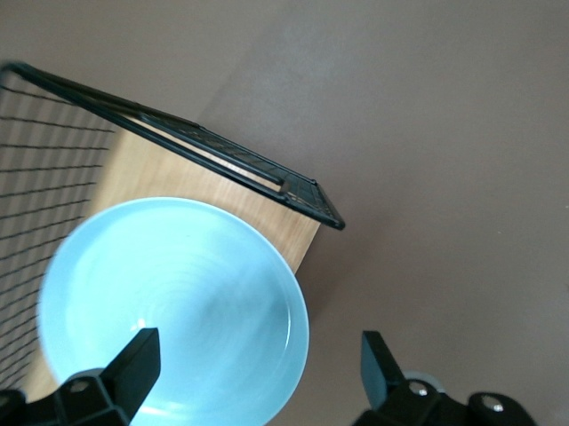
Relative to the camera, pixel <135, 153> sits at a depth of 235mm.
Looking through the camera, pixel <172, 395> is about 265mm away.
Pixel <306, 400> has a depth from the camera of 444mm.
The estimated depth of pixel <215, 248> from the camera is 239mm.
